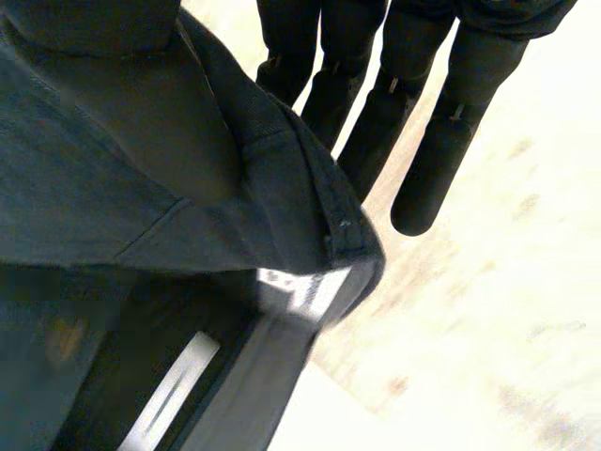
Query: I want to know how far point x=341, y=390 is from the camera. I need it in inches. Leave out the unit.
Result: 22.5
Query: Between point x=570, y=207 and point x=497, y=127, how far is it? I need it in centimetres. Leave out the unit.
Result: 14.8
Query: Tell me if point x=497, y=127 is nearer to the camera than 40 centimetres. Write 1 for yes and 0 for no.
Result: 0
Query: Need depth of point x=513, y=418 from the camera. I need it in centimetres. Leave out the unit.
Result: 50.0
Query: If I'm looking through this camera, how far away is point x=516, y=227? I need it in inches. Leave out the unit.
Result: 20.4
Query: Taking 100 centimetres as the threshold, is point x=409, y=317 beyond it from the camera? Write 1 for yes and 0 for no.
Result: 0
